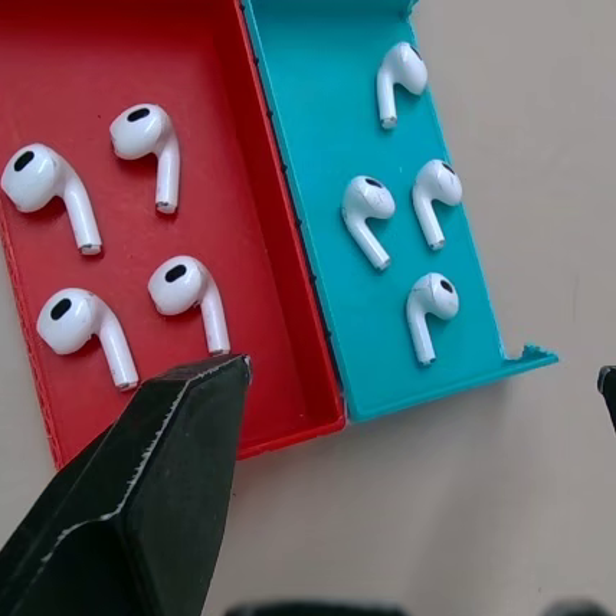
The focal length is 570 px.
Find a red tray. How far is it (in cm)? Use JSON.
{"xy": [23, 59], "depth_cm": 15.7}
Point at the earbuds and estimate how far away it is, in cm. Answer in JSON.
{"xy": [370, 199], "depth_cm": 18.1}
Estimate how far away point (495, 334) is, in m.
0.20
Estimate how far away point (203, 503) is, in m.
0.08
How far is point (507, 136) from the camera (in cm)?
22.1
